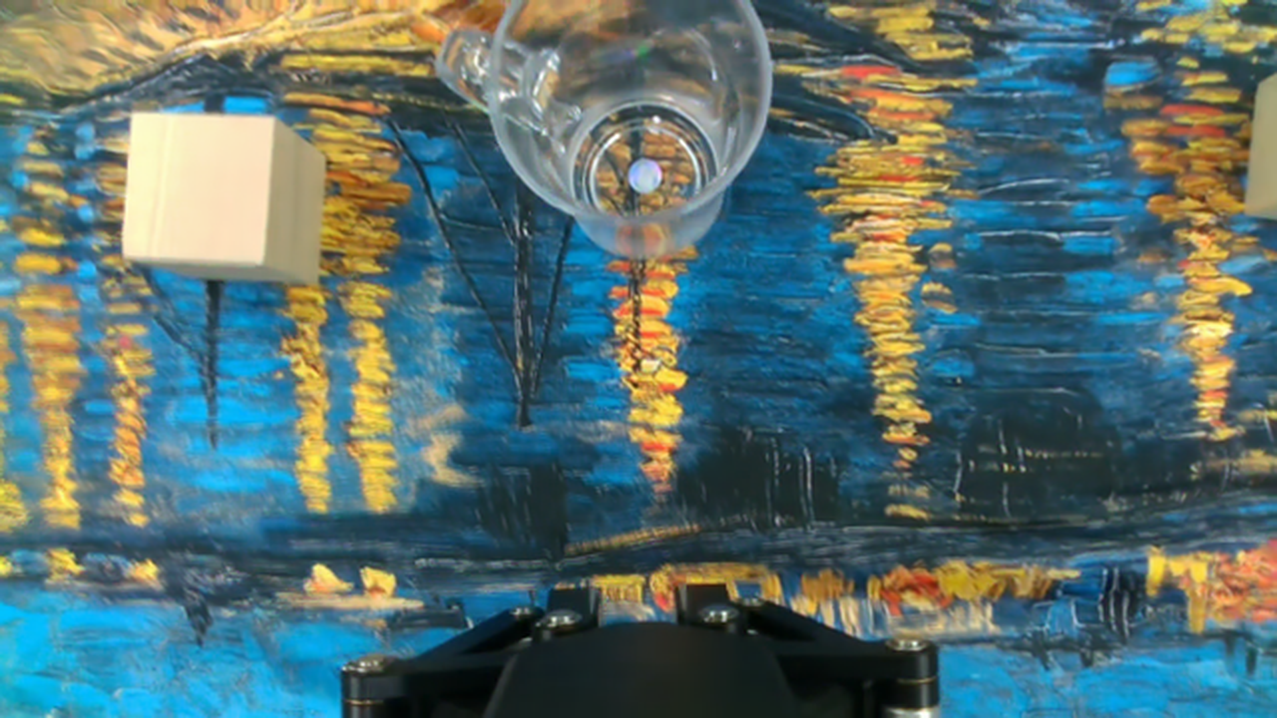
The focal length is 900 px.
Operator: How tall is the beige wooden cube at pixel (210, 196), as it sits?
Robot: 5.8 centimetres
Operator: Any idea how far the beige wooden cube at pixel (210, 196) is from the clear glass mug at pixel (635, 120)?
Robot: 18.3 centimetres
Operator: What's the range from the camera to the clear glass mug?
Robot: 41.4 centimetres
